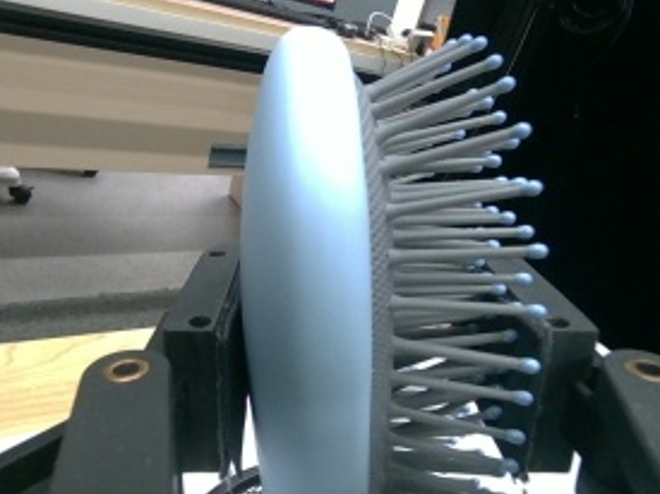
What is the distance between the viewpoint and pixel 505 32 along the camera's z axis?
1254mm

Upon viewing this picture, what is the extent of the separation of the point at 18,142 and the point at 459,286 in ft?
4.212

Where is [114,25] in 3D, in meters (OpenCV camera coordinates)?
(-0.350, -0.359, 0.824)

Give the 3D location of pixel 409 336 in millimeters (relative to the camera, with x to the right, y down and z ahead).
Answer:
(13, 15, 89)

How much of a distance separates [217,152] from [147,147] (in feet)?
0.608

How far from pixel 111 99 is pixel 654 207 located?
1.241 m

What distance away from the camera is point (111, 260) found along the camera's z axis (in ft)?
4.845

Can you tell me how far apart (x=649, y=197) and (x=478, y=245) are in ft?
4.242

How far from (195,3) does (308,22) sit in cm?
34.3

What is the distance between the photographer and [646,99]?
1180 mm

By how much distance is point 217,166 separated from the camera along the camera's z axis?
4.632 feet

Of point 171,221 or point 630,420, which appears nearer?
point 630,420

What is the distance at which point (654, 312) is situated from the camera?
1.182 metres

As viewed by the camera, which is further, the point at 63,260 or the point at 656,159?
the point at 63,260

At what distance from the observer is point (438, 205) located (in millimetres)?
93

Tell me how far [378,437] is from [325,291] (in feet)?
0.074

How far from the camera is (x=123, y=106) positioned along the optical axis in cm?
120.0

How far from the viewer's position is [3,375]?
0.995ft

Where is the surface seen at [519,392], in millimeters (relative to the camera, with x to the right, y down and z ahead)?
(28, 22, 80)

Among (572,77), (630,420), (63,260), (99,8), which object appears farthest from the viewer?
(63,260)

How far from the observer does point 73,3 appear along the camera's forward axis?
3.199ft

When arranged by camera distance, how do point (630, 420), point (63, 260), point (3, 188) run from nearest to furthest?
point (630, 420) → point (63, 260) → point (3, 188)

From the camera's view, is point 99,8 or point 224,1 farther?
point 224,1
